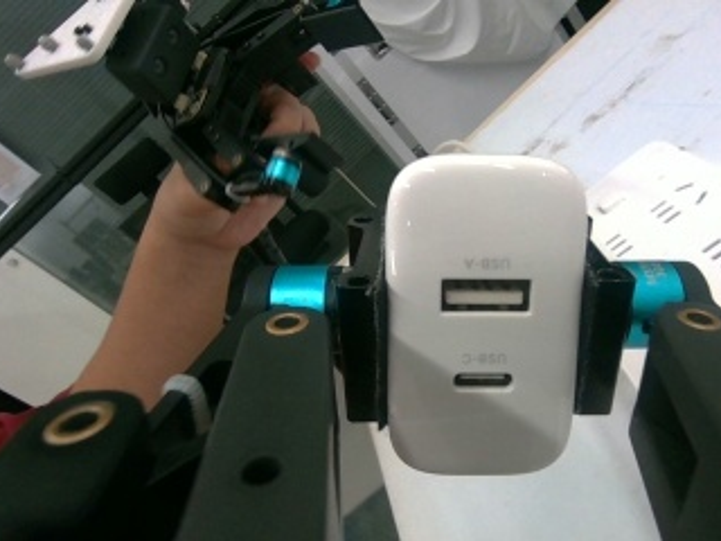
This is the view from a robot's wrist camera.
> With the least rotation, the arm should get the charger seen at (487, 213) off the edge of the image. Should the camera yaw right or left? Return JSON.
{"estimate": "left"}
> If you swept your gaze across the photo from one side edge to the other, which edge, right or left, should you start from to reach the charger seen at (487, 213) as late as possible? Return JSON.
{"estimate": "left"}
